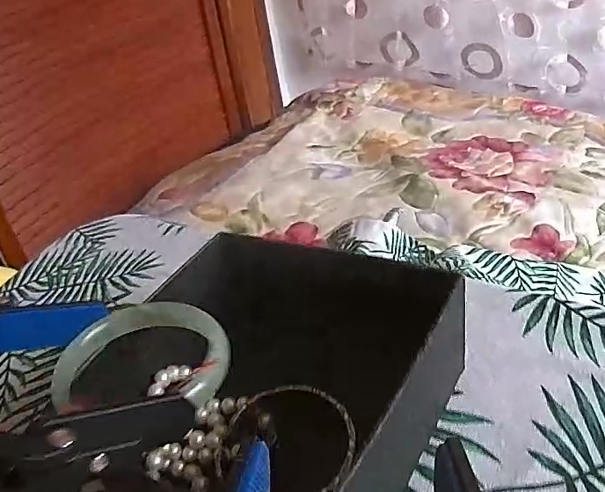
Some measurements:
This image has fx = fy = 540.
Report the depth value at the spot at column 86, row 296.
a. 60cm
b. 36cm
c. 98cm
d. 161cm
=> b
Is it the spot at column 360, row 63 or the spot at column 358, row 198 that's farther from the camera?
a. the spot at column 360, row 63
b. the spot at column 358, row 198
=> a
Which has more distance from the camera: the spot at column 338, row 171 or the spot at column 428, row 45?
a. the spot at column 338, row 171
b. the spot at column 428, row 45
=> b
